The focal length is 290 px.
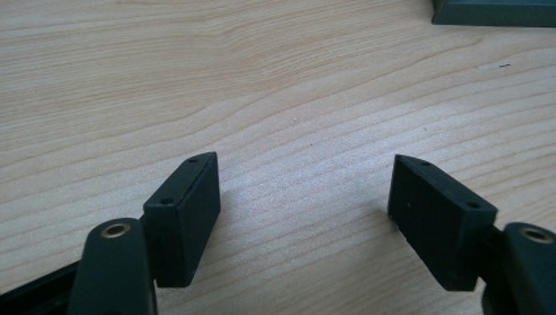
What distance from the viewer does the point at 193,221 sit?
7.2 centimetres

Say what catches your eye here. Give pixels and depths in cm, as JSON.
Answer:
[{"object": "basket", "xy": [492, 12], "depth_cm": 16.0}]

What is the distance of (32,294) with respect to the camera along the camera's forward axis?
5.8 centimetres

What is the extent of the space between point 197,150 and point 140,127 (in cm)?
2.9

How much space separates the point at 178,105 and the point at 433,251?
4.60 inches

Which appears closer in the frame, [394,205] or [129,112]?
[394,205]

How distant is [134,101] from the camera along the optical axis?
13.5 cm

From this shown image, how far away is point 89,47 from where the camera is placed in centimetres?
15.2

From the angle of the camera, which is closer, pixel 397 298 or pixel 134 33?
pixel 397 298

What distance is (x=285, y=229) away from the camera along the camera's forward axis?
0.351ft

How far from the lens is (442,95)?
140mm

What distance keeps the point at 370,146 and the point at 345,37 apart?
0.072m

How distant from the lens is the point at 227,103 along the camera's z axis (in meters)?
0.135

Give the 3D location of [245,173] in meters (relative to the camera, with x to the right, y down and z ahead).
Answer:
(-0.013, 0.007, 0.118)

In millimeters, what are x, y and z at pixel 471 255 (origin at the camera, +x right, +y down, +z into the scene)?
(45, 23, 66)

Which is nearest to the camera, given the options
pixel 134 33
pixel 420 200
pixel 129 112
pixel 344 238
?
pixel 420 200

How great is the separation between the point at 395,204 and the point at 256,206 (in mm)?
50

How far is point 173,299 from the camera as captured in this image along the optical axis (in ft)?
0.312
